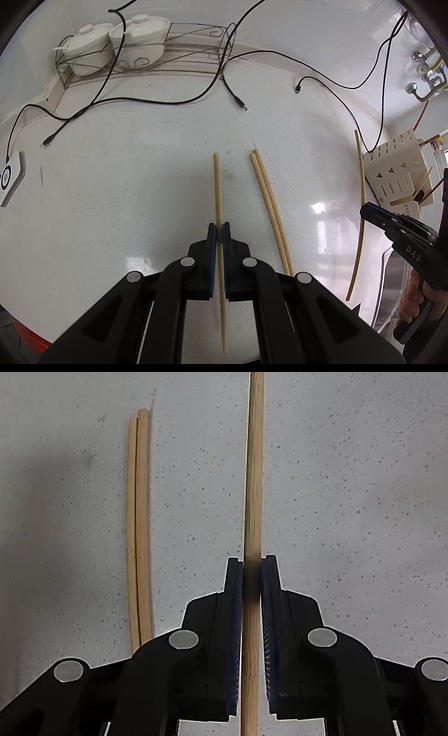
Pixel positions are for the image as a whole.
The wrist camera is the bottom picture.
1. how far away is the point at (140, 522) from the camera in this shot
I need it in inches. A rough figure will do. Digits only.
9
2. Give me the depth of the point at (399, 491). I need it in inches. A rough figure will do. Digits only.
8
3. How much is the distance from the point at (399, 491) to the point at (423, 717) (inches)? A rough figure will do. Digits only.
6
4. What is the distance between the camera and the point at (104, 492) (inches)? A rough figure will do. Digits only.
9
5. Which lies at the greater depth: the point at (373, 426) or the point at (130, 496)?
point at (130, 496)
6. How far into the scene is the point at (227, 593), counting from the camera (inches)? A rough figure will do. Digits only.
4
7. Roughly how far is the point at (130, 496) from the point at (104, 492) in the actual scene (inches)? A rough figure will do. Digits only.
1
